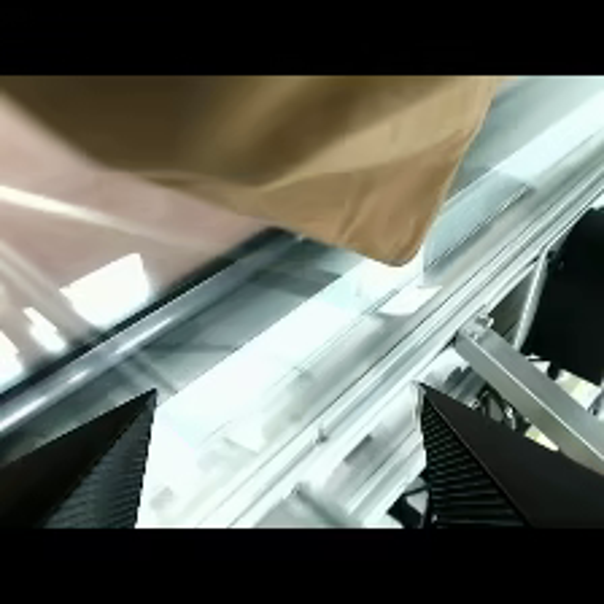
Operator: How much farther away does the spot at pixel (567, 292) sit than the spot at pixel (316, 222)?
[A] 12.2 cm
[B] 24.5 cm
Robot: B
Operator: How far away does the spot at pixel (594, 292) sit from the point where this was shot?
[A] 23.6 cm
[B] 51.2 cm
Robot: B
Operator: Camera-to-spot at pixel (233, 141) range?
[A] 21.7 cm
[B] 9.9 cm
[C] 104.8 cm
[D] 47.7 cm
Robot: A
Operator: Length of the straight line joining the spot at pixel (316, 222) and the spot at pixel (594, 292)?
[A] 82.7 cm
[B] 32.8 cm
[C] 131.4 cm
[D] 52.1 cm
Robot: B
